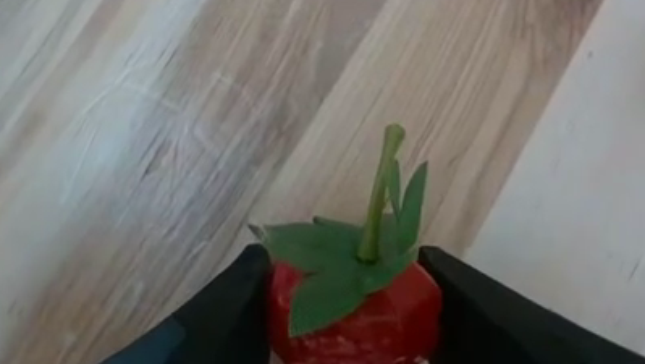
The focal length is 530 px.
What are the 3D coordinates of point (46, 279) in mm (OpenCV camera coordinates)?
(-56, 20, 102)

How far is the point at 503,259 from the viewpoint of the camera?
114 mm

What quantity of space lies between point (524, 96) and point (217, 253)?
75 mm

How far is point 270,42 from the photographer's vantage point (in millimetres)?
112

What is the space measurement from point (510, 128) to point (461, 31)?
0.02 meters

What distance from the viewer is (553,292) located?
0.12m

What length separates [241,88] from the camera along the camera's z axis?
0.363 ft

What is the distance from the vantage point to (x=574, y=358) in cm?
6.3

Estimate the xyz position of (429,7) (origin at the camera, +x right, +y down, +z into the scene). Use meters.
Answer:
(0.023, -0.039, 0.117)

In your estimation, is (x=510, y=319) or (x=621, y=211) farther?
(x=621, y=211)

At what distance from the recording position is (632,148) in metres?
0.12

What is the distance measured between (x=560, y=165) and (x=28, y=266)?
0.11 metres

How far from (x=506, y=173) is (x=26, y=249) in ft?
0.33

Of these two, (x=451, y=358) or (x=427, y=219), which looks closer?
(x=451, y=358)

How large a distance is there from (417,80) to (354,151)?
0.02 metres

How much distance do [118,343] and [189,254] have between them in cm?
2.3

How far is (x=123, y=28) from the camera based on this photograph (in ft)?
0.36

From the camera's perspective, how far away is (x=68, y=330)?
10.2 centimetres

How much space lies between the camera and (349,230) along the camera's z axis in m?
0.10

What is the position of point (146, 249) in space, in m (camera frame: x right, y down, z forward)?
(-0.036, 0.014, 0.105)
